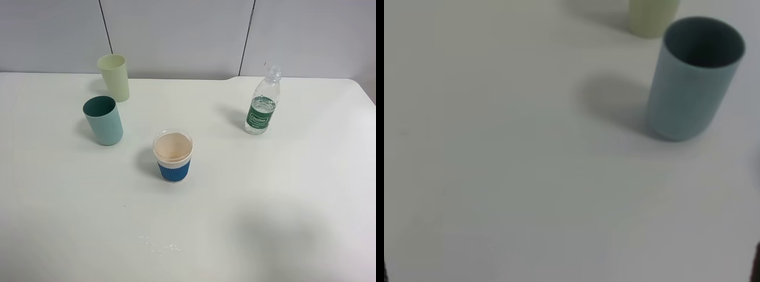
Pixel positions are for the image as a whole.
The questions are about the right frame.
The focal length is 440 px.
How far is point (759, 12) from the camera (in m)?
0.578
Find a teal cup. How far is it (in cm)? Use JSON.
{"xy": [692, 76], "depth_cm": 38.3}
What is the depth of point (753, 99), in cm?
48.3
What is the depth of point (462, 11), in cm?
59.3
